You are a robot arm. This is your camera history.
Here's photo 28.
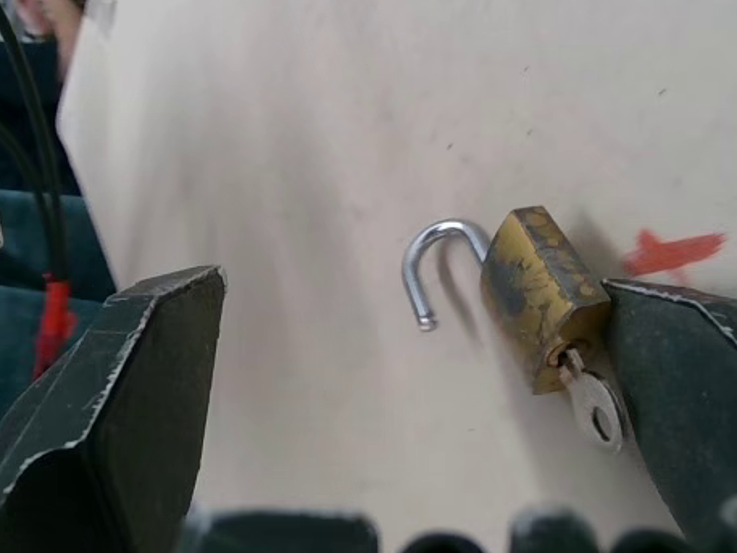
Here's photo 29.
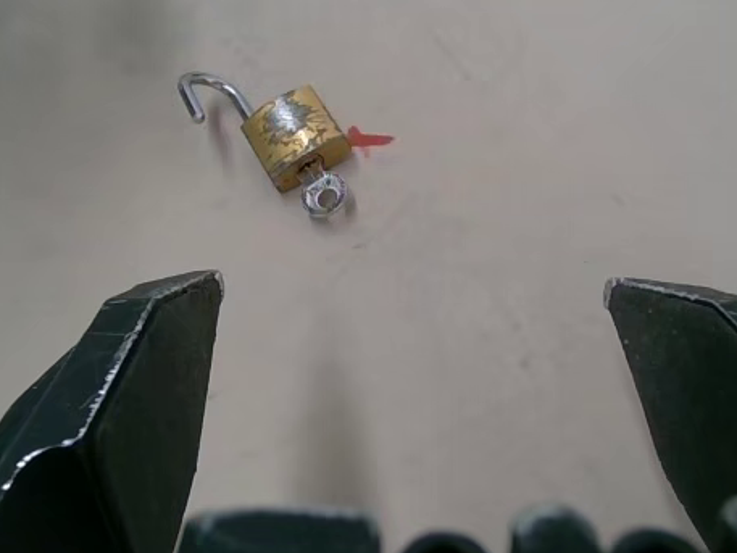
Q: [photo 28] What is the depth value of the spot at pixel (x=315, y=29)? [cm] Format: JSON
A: {"answer_cm": 19.7}
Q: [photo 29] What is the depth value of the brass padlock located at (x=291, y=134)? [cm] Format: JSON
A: {"answer_cm": 18.2}
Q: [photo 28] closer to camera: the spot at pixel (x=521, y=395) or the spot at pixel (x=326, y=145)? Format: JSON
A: {"answer": "spot at pixel (x=521, y=395)"}
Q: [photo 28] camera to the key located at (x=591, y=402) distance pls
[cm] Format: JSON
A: {"answer_cm": 9.5}
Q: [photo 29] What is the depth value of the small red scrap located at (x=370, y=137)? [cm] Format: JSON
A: {"answer_cm": 19.1}
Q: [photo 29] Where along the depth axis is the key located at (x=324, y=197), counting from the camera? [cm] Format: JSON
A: {"answer_cm": 18.2}
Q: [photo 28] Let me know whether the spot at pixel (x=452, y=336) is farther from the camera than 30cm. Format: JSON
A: {"answer": false}
